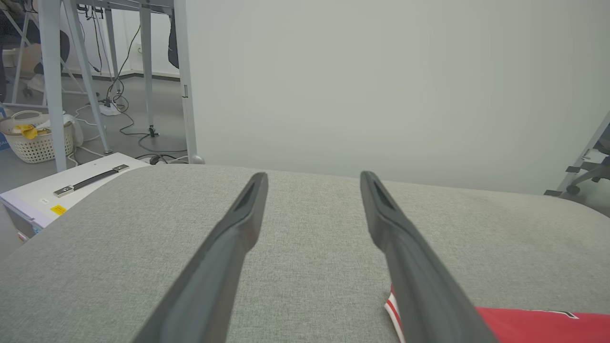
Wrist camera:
Taking depth into account, point (429, 29) and point (419, 48) are 4.2 cm apart.
Seen from the camera, point (449, 186) lies at a depth of 67.4 cm.
The camera is separated from point (421, 100) by 57.1 cm.
The distance from point (421, 100) to point (53, 121) is 111.5 cm.
